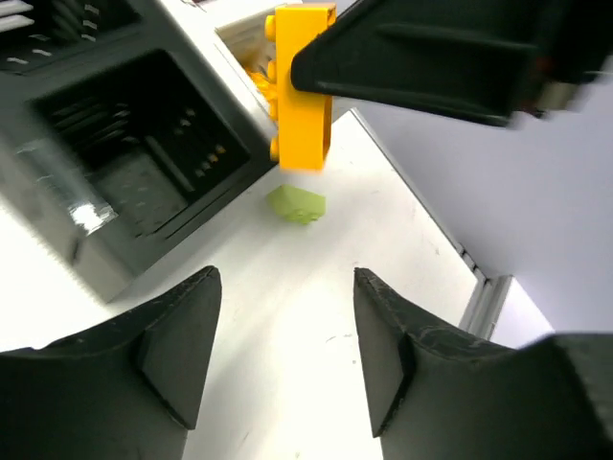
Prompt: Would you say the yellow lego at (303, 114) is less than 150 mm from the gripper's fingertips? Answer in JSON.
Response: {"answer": true}

